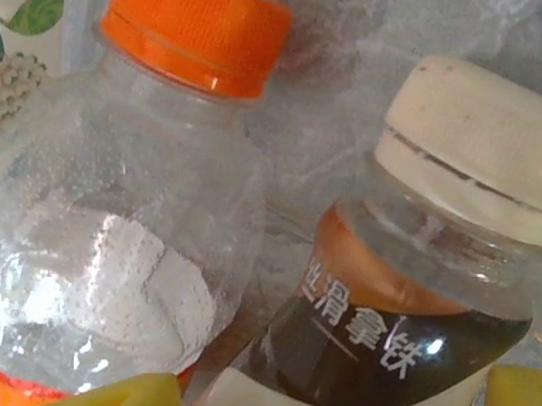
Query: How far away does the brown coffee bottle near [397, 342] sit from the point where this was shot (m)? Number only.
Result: 0.072
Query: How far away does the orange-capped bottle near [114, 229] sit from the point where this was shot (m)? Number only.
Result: 0.098
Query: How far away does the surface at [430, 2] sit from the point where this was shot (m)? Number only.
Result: 0.097
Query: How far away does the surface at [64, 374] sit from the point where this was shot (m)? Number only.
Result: 0.099
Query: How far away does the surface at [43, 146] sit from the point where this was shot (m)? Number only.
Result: 0.100
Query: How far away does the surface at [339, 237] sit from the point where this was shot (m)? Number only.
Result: 0.077
